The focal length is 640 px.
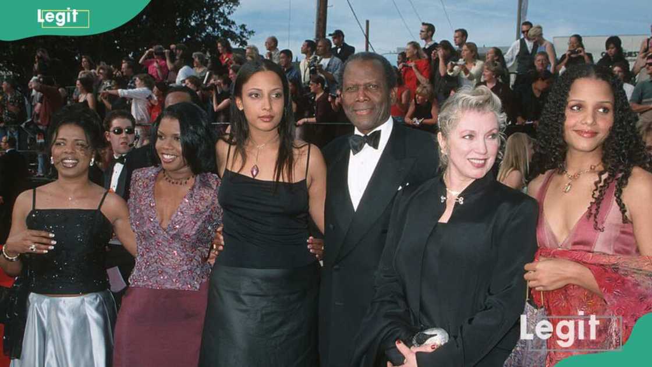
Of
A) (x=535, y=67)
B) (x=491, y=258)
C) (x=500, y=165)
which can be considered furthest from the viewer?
(x=535, y=67)

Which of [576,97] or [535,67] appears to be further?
[535,67]

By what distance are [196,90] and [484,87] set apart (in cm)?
810

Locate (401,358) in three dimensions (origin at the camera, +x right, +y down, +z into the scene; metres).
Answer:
(0.30, 0.69, 2.52)

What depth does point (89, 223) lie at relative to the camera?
346 centimetres

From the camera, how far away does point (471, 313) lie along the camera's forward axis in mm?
2471

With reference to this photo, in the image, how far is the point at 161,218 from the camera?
135 inches

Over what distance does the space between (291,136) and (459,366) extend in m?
1.61

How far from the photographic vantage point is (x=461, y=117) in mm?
2531

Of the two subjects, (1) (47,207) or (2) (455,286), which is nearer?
(2) (455,286)

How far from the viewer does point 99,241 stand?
3496 mm

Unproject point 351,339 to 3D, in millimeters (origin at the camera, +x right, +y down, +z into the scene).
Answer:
(130, 800, 3287)

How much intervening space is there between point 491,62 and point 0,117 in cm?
1035

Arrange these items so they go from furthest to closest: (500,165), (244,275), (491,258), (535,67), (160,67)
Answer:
(160,67) → (535,67) → (500,165) → (244,275) → (491,258)

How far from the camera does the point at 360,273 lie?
3258 mm

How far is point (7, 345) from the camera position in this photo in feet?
11.5

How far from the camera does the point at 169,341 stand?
3363mm

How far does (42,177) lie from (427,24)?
23.7 feet

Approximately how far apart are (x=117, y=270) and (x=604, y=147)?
2903 millimetres

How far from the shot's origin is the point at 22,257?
3535mm

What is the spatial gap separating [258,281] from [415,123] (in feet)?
17.8

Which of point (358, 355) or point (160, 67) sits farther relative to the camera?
point (160, 67)

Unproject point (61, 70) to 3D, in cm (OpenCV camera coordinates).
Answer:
(-616, -264, 1495)
